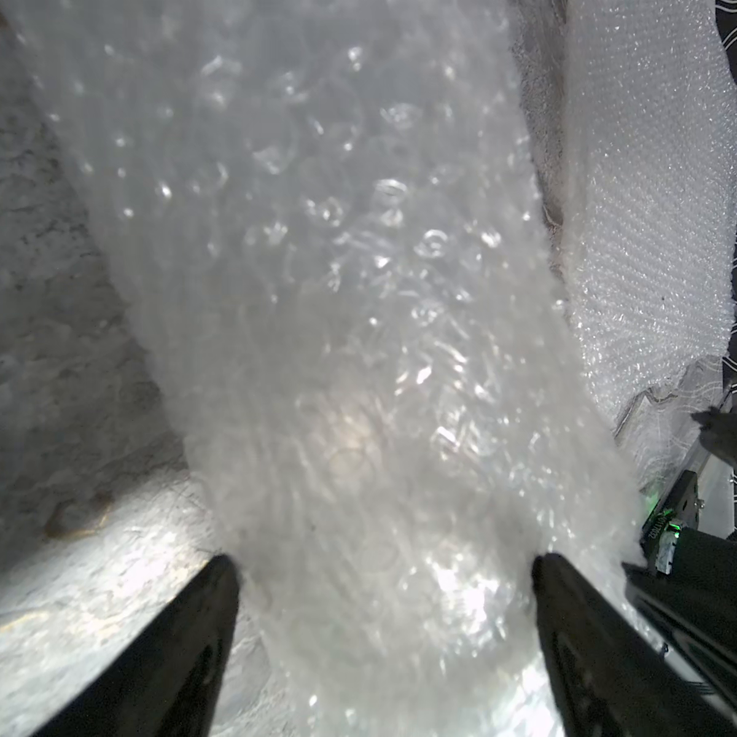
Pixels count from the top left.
required end effector move to reach the bubble wrap near column 654, row 113 (cm; count right and down and forward as positive):
(+19.5, -9.7, +28.2)
